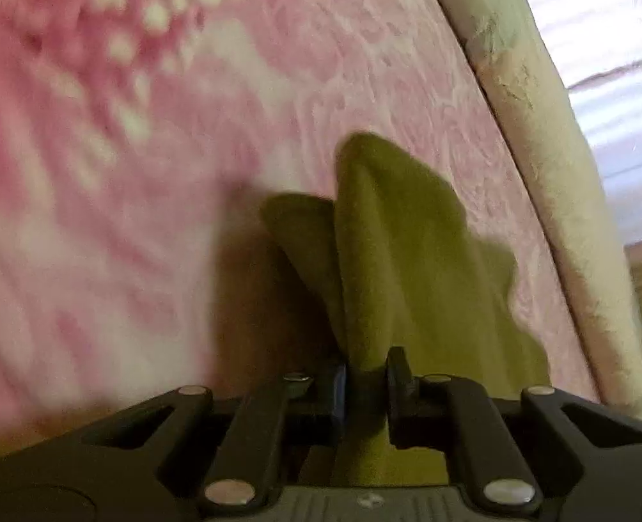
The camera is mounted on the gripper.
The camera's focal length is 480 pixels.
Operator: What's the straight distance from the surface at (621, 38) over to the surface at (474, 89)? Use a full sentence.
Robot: The surface at (621, 38) and the surface at (474, 89) are 143.8 cm apart.
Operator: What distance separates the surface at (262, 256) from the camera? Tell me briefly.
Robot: The surface at (262, 256) sits 20.0 cm from the camera.
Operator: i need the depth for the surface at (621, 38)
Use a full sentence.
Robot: The distance between the lens and the surface at (621, 38) is 149.0 cm.
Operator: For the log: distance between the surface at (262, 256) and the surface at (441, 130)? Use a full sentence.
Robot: The estimated distance from the surface at (441, 130) to the surface at (262, 256) is 33.1 cm.
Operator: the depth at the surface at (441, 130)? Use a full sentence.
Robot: Judging by eye, the surface at (441, 130) is 46.5 cm from the camera.
